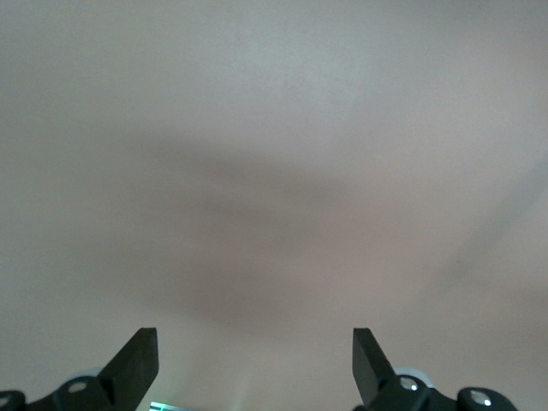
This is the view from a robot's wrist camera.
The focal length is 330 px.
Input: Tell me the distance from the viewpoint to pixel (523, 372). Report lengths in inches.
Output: The depth is 26.4 in.
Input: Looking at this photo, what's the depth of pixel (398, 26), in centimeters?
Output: It's roughly 46.7 cm from the lens.
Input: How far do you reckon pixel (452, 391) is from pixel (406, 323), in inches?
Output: That's roughly 8.2 in.
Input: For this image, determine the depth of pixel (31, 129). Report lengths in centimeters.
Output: I'd estimate 50.3 cm.
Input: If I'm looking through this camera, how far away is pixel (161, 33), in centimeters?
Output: Somewhere near 46.4 cm.
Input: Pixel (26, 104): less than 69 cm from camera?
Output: Yep.
